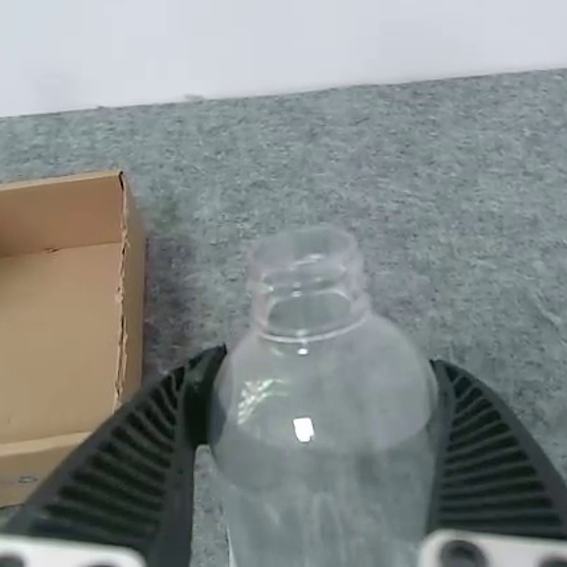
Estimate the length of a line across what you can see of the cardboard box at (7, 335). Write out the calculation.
Physical size ≈ 16.3 cm
Endpoints: (7, 186), (7, 504)
Size in the image = 504 - 186 = 318 px
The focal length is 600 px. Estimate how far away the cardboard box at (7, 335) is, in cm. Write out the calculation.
Depth = focal length * physical size / size in the image = 600 * 16.3 / 318 = 30.8 cm
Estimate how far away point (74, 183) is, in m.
0.329
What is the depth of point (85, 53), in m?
0.435
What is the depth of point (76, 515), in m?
0.082
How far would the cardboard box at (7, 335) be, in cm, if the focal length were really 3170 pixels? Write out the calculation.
Depth = focal length * physical size / size in the image = 3170 * 16.3 / 318 = 162.5 cm
